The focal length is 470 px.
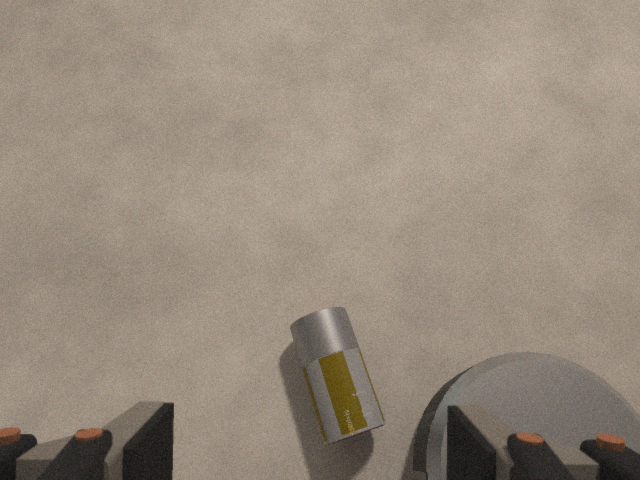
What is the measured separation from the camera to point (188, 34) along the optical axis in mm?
294

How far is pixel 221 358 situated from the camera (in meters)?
0.211

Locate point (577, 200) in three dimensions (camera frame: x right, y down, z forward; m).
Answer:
(0.136, -0.021, 0.246)

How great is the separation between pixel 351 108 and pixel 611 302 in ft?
0.551

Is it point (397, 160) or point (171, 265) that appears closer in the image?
point (171, 265)

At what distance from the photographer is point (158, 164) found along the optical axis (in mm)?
254

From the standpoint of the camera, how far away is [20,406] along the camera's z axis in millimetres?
202

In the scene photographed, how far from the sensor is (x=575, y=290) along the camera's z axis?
0.739ft

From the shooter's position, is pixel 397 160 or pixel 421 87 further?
pixel 421 87

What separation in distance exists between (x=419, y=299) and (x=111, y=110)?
0.664 feet

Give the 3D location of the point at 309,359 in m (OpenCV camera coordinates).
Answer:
(-0.004, 0.048, 0.189)

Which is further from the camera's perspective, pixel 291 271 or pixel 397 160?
pixel 397 160

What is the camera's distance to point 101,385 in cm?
20.6

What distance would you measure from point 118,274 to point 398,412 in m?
0.147

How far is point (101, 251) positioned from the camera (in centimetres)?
23.3

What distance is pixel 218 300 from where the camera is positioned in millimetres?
222

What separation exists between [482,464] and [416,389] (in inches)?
4.70
